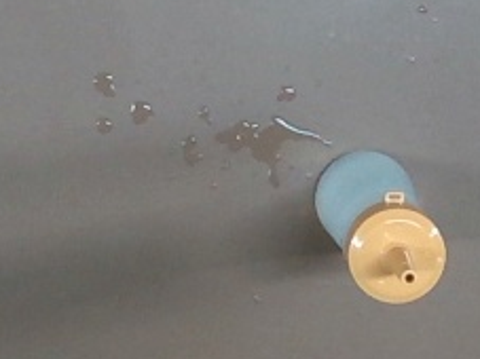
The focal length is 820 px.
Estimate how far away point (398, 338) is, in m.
0.61
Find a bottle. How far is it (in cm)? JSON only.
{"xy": [392, 243], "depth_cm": 44.0}
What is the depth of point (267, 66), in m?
0.59
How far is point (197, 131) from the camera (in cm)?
59.7
